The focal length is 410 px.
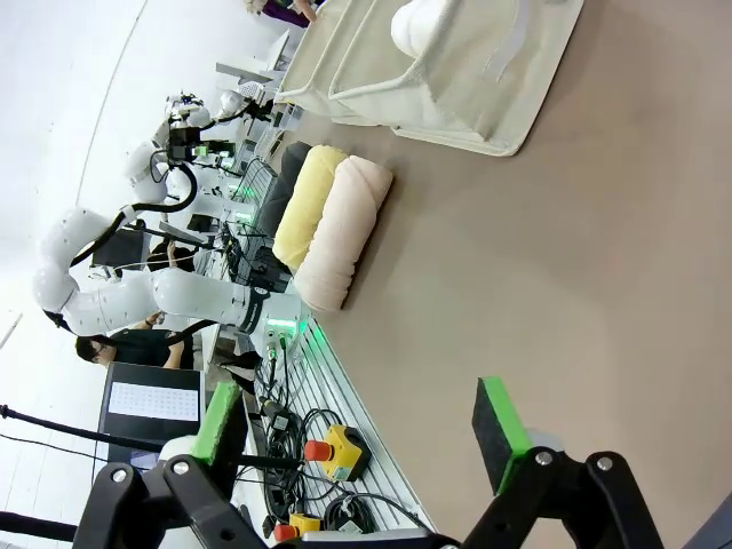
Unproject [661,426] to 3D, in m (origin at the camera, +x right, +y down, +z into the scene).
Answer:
(0.177, 0.086, 0.193)

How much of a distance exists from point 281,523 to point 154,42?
14.941 ft

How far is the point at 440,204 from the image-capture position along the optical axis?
17.73 inches

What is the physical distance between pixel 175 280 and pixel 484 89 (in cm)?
82.8

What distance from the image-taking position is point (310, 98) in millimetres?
627

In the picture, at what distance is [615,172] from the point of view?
262 millimetres

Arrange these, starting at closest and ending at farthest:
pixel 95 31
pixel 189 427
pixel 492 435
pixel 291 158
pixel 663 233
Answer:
pixel 492 435
pixel 663 233
pixel 291 158
pixel 189 427
pixel 95 31

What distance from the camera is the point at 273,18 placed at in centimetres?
384.4

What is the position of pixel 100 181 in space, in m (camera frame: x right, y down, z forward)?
(-3.002, -1.137, 3.885)

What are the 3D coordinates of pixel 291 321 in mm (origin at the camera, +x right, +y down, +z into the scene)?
(-199, 104, 1069)

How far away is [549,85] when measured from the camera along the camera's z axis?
1.082 feet

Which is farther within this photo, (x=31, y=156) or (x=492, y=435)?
(x=31, y=156)

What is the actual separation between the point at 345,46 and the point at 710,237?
1.748 ft

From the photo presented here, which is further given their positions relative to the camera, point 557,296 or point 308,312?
point 308,312

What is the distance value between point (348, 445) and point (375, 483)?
82mm

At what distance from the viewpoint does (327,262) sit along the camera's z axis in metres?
0.544

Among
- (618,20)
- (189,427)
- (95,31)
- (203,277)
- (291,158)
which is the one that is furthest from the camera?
(95,31)

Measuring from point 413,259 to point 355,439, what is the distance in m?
0.410

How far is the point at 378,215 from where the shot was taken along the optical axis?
0.569m

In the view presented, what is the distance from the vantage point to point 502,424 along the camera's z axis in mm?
113

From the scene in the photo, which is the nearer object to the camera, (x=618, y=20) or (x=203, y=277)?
(x=618, y=20)

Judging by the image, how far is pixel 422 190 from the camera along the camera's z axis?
487mm

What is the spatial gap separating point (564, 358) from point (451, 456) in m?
0.138
